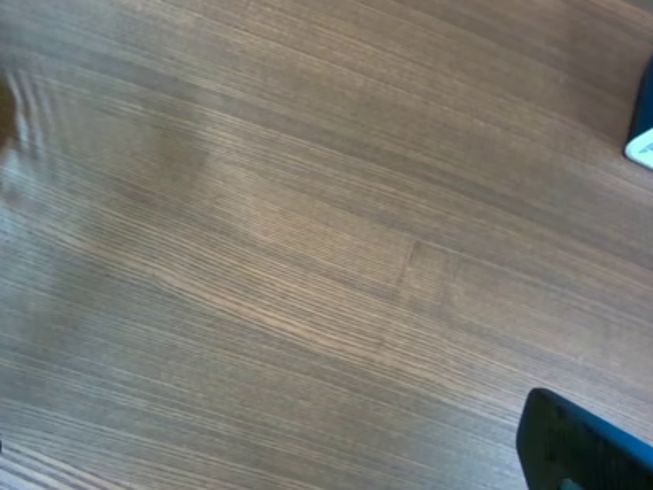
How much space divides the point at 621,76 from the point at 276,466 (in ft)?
1.39

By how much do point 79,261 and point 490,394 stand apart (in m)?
0.30

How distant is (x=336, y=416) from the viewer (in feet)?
1.18

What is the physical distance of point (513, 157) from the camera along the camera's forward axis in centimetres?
43.1

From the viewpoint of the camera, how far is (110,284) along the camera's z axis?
32.9 cm

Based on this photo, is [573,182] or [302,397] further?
[573,182]

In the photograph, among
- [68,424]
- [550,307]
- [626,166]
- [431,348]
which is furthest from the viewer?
[626,166]

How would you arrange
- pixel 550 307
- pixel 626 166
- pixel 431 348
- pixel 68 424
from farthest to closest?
pixel 626 166, pixel 550 307, pixel 431 348, pixel 68 424

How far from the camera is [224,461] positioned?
333mm

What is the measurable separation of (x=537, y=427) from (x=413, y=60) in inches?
14.59

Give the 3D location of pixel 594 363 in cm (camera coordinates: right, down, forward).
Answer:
(19.8, 8.9, 42.1)

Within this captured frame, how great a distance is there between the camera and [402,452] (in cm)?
36.8

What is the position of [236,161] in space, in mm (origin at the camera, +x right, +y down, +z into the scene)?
(-65, -59, 366)

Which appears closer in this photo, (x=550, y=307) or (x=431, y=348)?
(x=431, y=348)

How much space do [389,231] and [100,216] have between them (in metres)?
0.20

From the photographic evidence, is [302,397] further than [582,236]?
No

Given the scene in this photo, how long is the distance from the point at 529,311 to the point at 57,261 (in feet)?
1.11

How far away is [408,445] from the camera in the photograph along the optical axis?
0.37m

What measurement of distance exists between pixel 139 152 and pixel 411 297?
0.22 metres

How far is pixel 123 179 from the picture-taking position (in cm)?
34.1

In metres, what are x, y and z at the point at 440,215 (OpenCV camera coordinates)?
(0.084, -0.022, 0.405)

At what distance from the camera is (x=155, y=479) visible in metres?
0.32

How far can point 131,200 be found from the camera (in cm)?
34.1
